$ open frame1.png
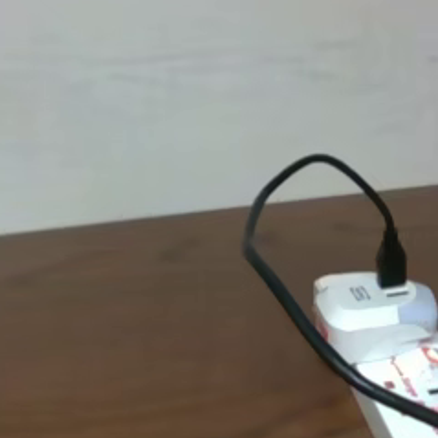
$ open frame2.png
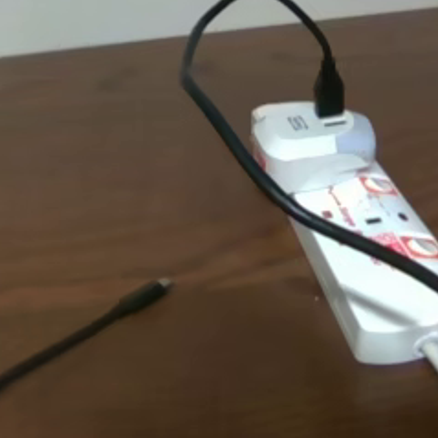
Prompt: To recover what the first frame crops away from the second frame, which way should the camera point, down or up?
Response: Down

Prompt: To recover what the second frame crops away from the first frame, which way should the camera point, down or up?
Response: Up

